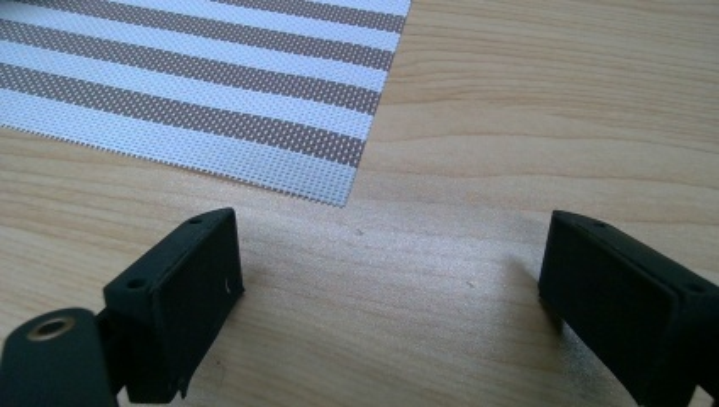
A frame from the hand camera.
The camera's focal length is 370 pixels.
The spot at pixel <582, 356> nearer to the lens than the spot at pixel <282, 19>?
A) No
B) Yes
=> B
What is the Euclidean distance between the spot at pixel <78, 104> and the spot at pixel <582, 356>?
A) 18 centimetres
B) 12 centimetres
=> A
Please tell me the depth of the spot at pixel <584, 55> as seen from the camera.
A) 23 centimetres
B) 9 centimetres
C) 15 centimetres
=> C
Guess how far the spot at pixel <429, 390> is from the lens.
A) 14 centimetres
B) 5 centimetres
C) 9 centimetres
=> C
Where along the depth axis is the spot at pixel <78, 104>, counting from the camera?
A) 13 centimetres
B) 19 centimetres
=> A
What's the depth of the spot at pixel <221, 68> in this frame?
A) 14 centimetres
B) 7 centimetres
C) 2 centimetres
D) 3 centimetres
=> A
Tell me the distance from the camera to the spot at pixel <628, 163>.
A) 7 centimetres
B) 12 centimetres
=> B
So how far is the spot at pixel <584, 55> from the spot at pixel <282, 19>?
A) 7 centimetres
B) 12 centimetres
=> B
